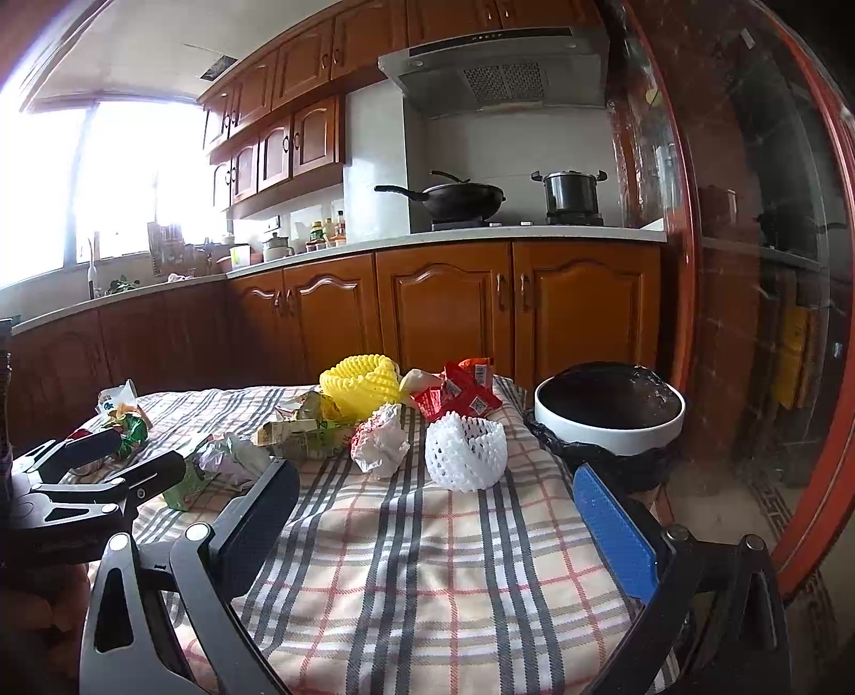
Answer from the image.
grip width for the crumpled red-white wrapper at 380,444	0.053 meters
the crumpled red-white wrapper at 380,444 depth (from camera)	0.291 meters
